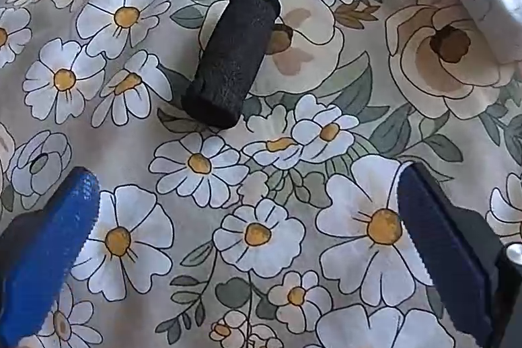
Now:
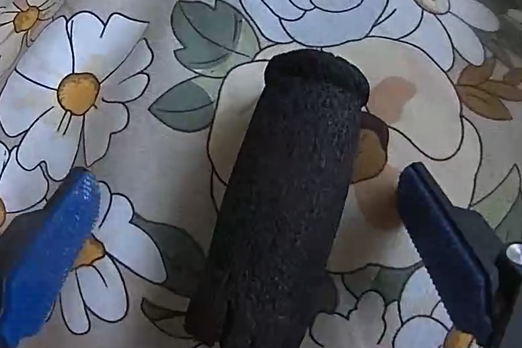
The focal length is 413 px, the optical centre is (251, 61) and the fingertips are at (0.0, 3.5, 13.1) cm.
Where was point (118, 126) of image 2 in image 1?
[152, 25]
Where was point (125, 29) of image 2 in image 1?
out of view
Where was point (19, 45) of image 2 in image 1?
out of view
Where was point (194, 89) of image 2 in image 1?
[193, 10]
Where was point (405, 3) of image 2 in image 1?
out of view
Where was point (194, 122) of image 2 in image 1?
[193, 24]
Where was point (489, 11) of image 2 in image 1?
out of view
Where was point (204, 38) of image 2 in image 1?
out of view
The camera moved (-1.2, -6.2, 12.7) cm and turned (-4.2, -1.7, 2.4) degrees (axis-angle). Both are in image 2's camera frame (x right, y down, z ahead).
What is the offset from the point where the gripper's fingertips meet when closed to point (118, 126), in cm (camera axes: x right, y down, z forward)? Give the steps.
Same point in image 1: (152, 25)
Lens distortion: small
With the camera's turn undone = (152, 25) rotated by (4.2, 1.7, -2.4) degrees = (162, -1)
Parallax in y = -1 − 126 = -127 px
Pixels from centre = -1 − 61 = -62 px
Depth = (focal length × move down − pixels from centre × move ahead) ÷ parallax = (413 × (-6.2) − (-62) × 12.7) ÷ (-127) = (-2560.6 − (-787.4)) ÷ (-127) = -1773.2 ÷ (-127) = 14.0 cm
Right of the camera ≈ -4.7 cm
Down from the camera ≈ 2.3 cm
Offset = (right, down, depth) − fingertips = (-4.7, 2.3, 14.0) − (0.0, 3.5, 13.1) = (-4.7, -1.2, 0.9) cm
Would closing now pinch that exact spot? maybe
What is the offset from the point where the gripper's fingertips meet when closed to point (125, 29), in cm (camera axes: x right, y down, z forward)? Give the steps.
Same point in image 1: out of view, so can't triangulate
Estimated depth ≈ 16.2 cm
Right of the camera ≈ -5.1 cm
Down from the camera ≈ -1.3 cm
Offset = (right, down, depth) − fingertips = (-5.1, -1.3, 16.2) − (0.0, 3.5, 13.1) = (-5.1, -4.8, 3.1) cm
Would closing now pinch that exact spot? no
